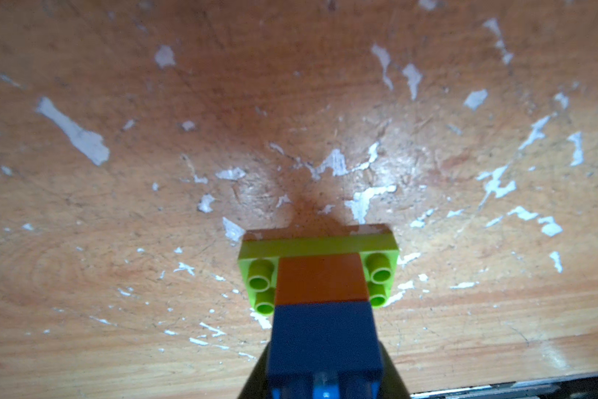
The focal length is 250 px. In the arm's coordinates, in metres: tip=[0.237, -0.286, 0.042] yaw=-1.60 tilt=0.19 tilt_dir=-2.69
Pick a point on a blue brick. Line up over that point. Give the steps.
Blue brick: at (322, 339)
Going straight down, the gripper lands at: (316, 284)
Error right in the image ≈ -0.001 m
Error up in the image ≈ 0.026 m (measured parallel to the ground, though from here the point appears below the landing spot)
Image right, in the arm's axes = (cos(yaw), sin(yaw)) = (cos(-1.60), sin(-1.60)) = (-0.029, -1.000)
Image up, in the arm's axes = (-sin(yaw), cos(yaw)) = (1.000, -0.029)
Move = error right × image right + error up × image up = -0.001 × (-0.029, -1.000) + 0.026 × (1.000, -0.029) = (0.026, 0.000) m
Target = tip + move = (0.237, -0.286) + (0.026, 0.000) = (0.263, -0.286) m
Distance to move = √(0.026² + 0.000²) = 0.026 m
Lined up already (within 0.02 m)? 0.026 ≥ 0.02, so no
